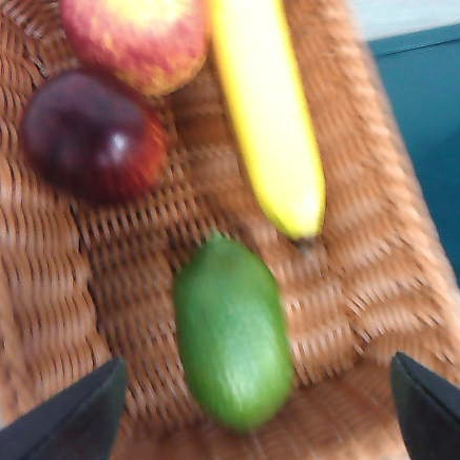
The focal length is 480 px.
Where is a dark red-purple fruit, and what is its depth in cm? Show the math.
Position in the image: (97, 133)
Edge pixels: (70, 192), (117, 86)
Span in the image = √((117 - 70)² + (192 - 86)²) = 116 px
Real span ≈ 5.1 cm
Distance = focal length × real span / span in the image = 480 × 5.1 / 116 = 21.1 cm
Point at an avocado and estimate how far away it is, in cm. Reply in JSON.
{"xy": [232, 334], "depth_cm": 20.1}
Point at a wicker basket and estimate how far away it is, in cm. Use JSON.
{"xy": [369, 264], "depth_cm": 24.5}
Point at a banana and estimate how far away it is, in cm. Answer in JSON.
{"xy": [265, 111], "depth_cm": 23.7}
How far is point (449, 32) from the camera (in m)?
0.314
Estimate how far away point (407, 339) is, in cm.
23.4
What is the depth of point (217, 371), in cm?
20.0
